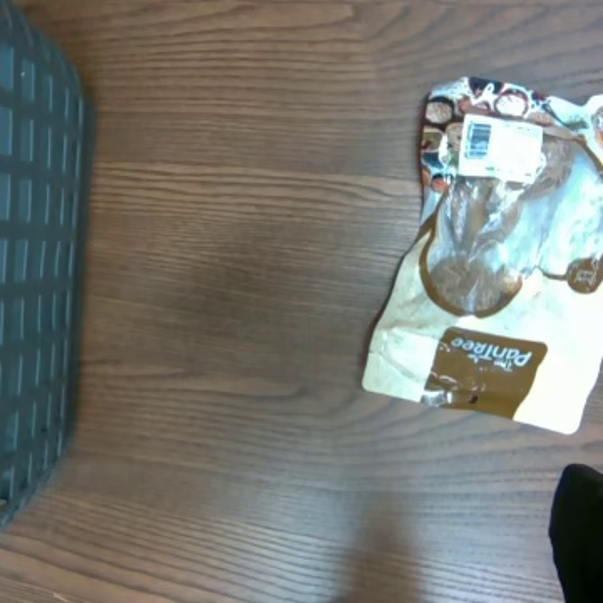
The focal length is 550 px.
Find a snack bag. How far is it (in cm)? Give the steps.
Location: (520, 252)
Endpoints: (481, 412), (553, 95)
Size in the image = sqrt((553 - 481)^2 + (412 - 95)^2) = 325 px
Actual size ≈ 22.2 cm
Depth = focal length * actual size / size in the image = 550 * 22.2 / 325 = 37.6 cm
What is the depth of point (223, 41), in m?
0.420
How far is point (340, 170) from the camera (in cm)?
40.8
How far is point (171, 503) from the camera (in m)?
0.460
